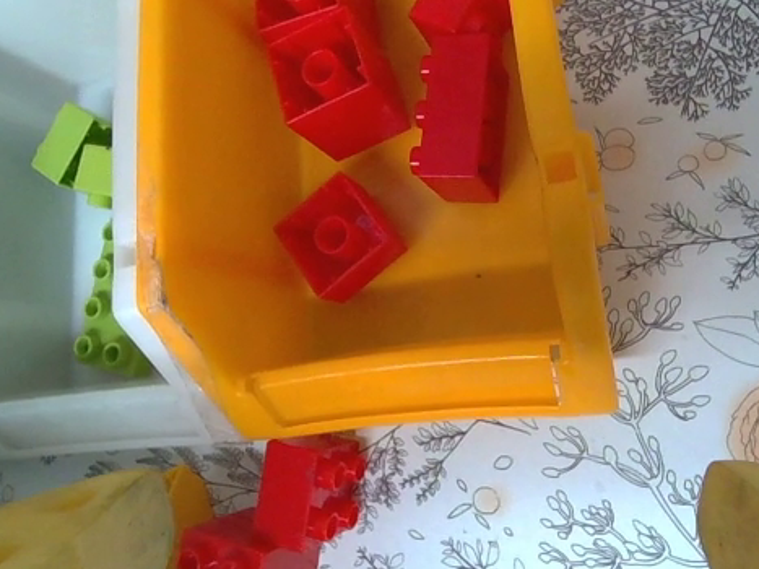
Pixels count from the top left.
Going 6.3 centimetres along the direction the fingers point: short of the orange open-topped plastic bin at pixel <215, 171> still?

Yes.

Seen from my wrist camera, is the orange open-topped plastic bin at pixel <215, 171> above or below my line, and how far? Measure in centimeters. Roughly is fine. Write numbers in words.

Up one centimetre.

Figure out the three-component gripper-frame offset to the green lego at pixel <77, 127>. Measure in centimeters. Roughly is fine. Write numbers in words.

Left fourteen centimetres, up one centimetre, forward nineteen centimetres.

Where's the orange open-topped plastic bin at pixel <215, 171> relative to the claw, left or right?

Left.

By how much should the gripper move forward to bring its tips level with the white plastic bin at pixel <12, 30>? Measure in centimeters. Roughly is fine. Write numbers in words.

Twenty centimetres.

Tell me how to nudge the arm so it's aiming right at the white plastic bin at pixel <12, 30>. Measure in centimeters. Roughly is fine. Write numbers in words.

Left seventeen centimetres, up five centimetres.

